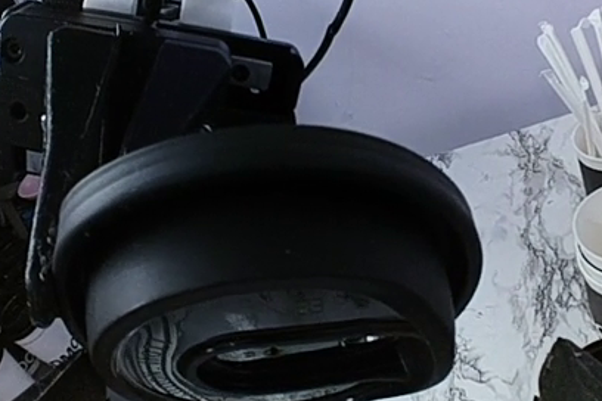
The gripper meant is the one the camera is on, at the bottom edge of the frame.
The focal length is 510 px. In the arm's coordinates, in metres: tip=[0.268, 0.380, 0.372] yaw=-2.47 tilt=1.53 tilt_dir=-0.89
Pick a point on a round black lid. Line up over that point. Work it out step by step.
Round black lid: pixel (266, 263)
Going straight down, the gripper lands at: (325, 384)
Offset right in the picture: about 0.006 m (as if seen from straight overhead; perspective puts the point's pixel left of the landing spot)
Offset up in the picture: about -0.006 m (as if seen from straight overhead; perspective puts the point's pixel above the landing spot)
Picture right, in the arm's axes = (cos(yaw), sin(yaw)) = (cos(-2.47), sin(-2.47)) = (-0.783, -0.622)
Picture up, in the arm's axes = (-sin(yaw), cos(yaw)) = (0.622, -0.783)
Move = offset right * picture right + offset up * picture up = 0.006 * (-0.783, -0.622) + (-0.006) * (0.622, -0.783) = (-0.008, 0.001) m
Goal = tip + move = (0.268, 0.380) + (-0.008, 0.001) = (0.260, 0.381) m
Length of the move = sqrt((-0.008)^2 + 0.001^2) = 0.008 m
Lined up before moving (within 0.02 m)? 0.008 < 0.02, so yes
